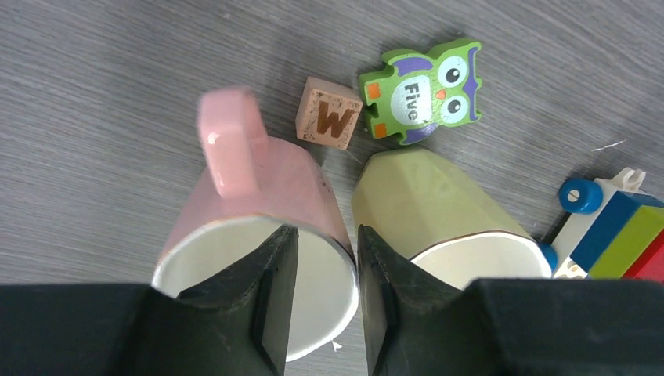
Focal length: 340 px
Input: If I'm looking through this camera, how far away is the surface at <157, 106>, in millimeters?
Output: I'd estimate 202 mm.
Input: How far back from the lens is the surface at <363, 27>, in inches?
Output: Maybe 7.6 in.
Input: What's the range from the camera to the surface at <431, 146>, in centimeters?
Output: 23.7 cm, roughly.
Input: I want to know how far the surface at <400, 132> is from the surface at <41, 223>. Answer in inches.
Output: It's about 10.0 in.
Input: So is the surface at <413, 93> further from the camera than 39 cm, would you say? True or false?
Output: false
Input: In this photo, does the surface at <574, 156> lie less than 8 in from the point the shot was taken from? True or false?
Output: false
